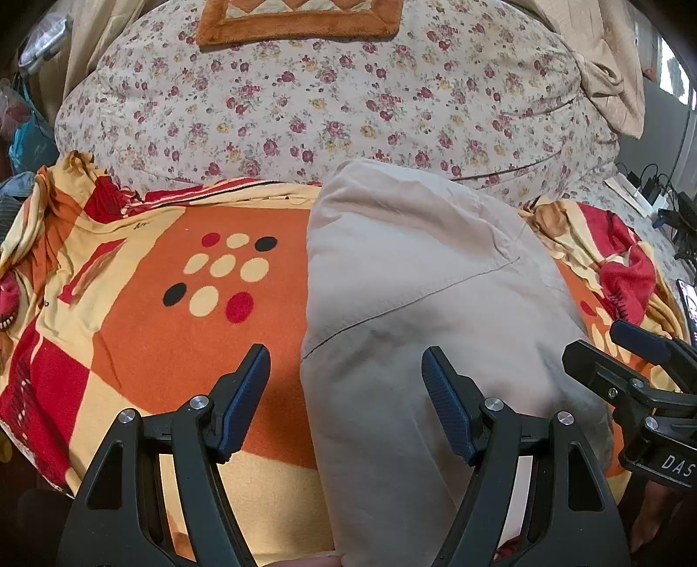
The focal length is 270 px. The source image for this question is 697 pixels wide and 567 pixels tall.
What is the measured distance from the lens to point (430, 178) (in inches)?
8.25

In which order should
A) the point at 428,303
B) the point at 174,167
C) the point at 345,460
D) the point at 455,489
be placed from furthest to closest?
1. the point at 174,167
2. the point at 428,303
3. the point at 345,460
4. the point at 455,489

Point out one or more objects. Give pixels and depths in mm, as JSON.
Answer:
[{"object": "large floral duvet", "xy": [330, 108], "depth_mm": 389}, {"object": "beige garment", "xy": [419, 305], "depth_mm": 155}]

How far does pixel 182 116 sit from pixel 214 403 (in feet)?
1.825

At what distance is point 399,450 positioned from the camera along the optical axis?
0.335 ft

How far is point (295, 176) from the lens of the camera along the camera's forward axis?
16.72 inches

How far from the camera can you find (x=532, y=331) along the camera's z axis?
0.140 meters

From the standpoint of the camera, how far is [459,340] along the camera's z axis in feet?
0.459

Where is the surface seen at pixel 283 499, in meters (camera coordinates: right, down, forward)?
(-0.040, 0.138, 0.131)

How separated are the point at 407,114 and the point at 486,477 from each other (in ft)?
1.642

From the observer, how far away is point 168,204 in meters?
0.386

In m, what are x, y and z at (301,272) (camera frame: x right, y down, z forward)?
(-0.044, -0.014, 0.271)

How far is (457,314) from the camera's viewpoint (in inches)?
5.93

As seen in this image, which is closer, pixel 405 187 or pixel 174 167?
pixel 405 187

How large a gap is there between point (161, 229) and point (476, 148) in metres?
0.554

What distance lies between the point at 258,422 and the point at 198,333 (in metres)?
0.095

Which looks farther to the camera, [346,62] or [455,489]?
[346,62]

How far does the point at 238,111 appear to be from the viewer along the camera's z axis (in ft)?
1.253
